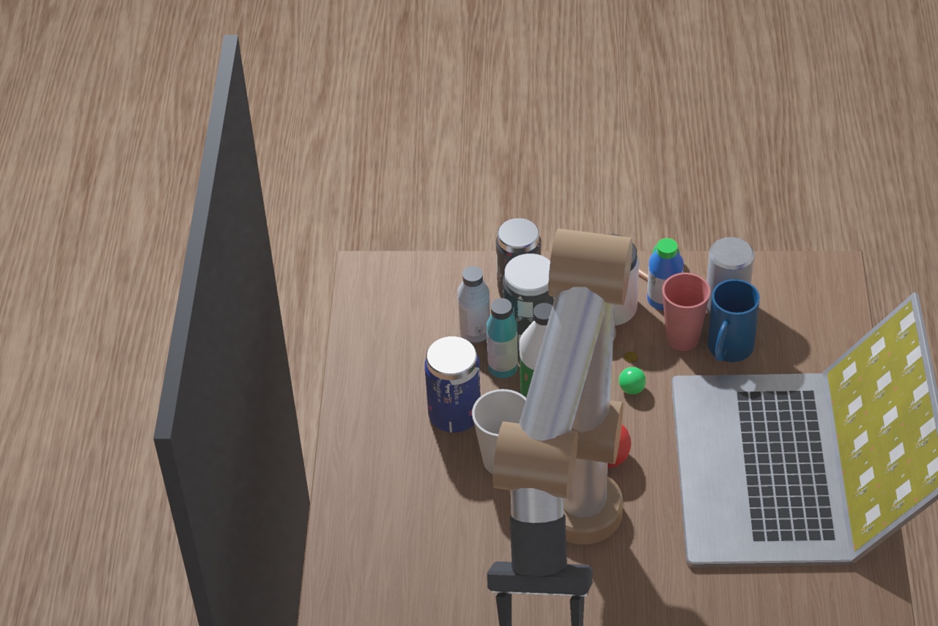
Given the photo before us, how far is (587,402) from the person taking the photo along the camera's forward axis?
2.512m

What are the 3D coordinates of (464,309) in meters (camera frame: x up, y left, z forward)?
(0.005, 0.007, 2.901)

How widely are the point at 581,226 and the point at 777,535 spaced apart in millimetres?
1463

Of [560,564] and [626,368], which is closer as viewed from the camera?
[560,564]

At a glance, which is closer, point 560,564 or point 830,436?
point 560,564

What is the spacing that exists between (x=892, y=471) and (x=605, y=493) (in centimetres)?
38.5

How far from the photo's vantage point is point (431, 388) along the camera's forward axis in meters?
2.778

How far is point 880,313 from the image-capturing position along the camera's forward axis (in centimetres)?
386.5

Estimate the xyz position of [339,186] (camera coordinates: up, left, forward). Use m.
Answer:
(0.267, 0.273, 4.151)

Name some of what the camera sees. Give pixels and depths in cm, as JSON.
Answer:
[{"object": "laptop", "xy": [810, 453], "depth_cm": 277.5}, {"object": "jar", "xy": [452, 383], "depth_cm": 274.9}]

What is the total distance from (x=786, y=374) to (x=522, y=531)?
65.0 cm

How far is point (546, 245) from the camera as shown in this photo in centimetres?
401.8

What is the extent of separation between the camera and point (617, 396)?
9.420ft

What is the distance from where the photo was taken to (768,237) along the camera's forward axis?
13.165 feet

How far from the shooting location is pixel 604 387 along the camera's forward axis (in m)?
2.507

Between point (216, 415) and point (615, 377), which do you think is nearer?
point (216, 415)

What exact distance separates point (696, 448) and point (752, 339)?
0.680 feet

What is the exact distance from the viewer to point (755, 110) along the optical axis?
14.002 ft
